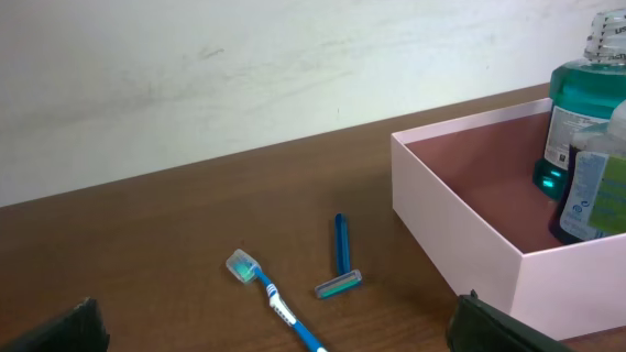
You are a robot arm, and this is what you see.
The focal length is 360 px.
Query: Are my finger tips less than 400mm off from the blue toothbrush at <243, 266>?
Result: yes
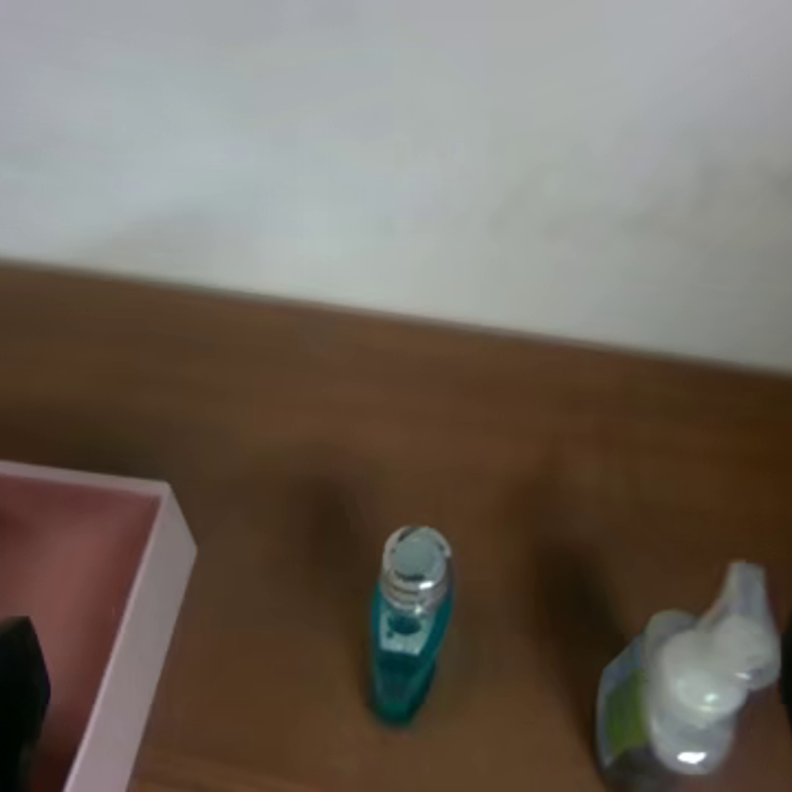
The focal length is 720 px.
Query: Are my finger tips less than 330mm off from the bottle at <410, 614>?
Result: yes
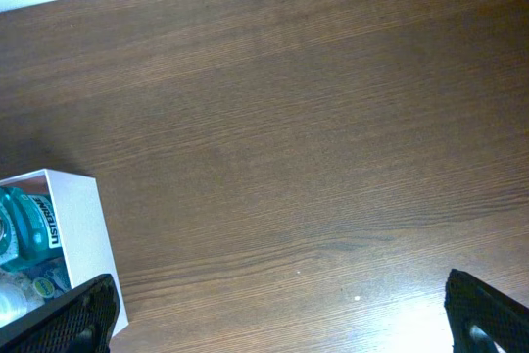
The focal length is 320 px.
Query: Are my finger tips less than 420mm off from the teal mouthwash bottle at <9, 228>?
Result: yes
